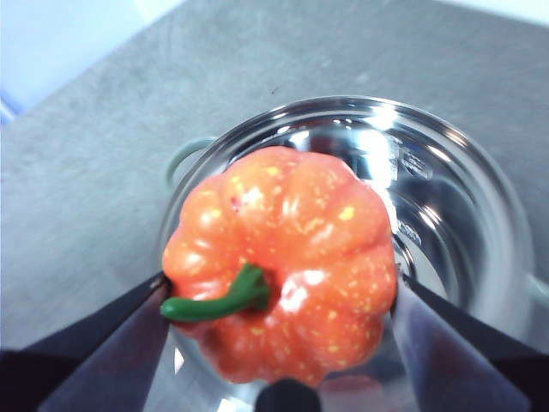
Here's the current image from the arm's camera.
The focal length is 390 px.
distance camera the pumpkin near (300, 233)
approx. 11.9 centimeters
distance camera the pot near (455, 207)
approx. 27.5 centimeters
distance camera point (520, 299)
approx. 22.5 centimeters
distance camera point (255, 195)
approx. 12.1 centimeters
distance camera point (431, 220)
approx. 31.7 centimeters
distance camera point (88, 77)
approx. 68.8 centimeters
